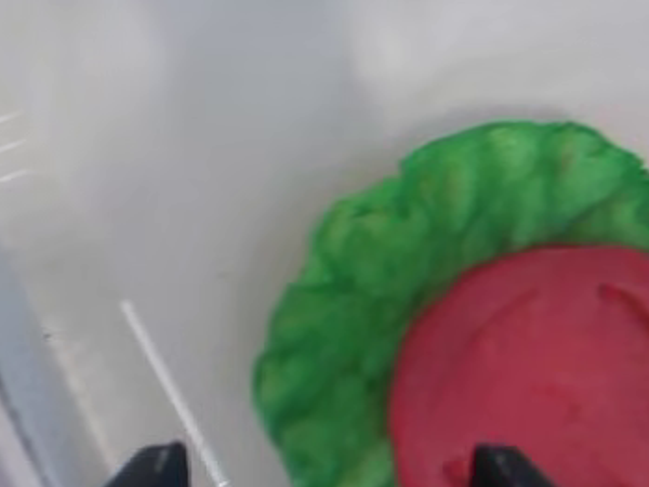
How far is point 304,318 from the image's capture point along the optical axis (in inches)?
7.95

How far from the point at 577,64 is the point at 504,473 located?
0.489 feet

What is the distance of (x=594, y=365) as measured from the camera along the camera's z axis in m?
0.21

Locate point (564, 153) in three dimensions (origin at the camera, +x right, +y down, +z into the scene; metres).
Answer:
(0.055, -0.021, 0.211)

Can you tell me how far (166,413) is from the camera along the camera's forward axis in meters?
0.22

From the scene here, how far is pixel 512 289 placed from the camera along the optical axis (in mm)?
207

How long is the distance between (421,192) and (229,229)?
0.153ft

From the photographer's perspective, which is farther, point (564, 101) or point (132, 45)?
point (564, 101)

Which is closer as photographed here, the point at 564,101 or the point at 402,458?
the point at 402,458

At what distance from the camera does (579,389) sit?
0.21 metres

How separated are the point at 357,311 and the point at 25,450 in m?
0.09

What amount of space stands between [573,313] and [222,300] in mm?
83

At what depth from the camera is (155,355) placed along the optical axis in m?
0.22

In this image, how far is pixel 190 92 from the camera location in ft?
0.68

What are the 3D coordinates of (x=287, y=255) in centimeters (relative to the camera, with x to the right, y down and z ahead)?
(-0.9, 0.3, 22.1)

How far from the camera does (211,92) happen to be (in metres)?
0.21

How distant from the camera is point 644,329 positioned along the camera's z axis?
0.709 feet

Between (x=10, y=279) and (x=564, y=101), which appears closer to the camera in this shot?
(x=10, y=279)

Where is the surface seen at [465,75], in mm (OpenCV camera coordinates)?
(34, -41, 222)

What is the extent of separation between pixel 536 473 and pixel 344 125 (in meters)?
0.12

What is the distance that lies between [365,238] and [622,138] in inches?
3.17
